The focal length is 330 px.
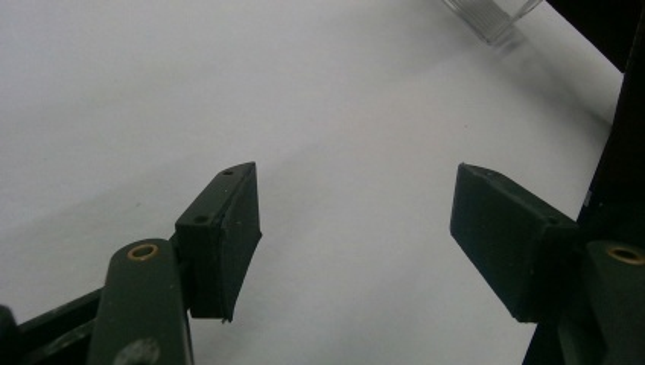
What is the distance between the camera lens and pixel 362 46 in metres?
0.252

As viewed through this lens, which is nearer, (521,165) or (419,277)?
(419,277)

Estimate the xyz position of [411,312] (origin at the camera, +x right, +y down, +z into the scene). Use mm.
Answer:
(46, 67, 169)

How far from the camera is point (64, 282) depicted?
11.9 centimetres

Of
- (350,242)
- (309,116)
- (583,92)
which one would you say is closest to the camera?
(350,242)

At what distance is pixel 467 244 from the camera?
0.102m

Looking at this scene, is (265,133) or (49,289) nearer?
(49,289)

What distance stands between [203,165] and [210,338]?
7.8 centimetres

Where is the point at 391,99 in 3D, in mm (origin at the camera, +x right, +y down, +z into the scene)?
(50, -60, 237)

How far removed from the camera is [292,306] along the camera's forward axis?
14.8 cm

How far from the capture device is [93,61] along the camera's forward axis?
16.1 centimetres

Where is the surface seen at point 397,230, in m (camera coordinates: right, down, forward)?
(0.043, 0.027, 0.189)

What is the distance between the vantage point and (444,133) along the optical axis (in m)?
0.245

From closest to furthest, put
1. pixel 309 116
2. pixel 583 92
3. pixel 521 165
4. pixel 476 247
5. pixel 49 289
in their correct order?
pixel 476 247, pixel 49 289, pixel 309 116, pixel 521 165, pixel 583 92

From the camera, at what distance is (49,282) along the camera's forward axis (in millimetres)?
118

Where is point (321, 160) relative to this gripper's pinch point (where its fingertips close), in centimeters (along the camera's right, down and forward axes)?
(-1.0, -1.5, 7.8)

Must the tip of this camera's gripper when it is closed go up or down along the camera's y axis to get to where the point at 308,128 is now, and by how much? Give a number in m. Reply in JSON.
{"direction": "up", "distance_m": 0.034}

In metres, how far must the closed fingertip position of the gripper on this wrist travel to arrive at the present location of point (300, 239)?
0.061

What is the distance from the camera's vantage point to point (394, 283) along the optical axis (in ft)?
0.568

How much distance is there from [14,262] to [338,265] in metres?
0.127

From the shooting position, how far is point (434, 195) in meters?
0.213

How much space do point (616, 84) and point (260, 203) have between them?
51.3cm

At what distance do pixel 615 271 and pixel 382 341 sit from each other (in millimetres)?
115

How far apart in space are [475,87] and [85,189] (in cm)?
29.2

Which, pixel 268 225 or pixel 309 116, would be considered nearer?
pixel 268 225

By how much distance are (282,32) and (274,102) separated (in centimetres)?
6.2

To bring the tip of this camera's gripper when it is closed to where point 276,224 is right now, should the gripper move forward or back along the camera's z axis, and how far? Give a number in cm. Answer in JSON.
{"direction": "forward", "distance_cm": 5.0}
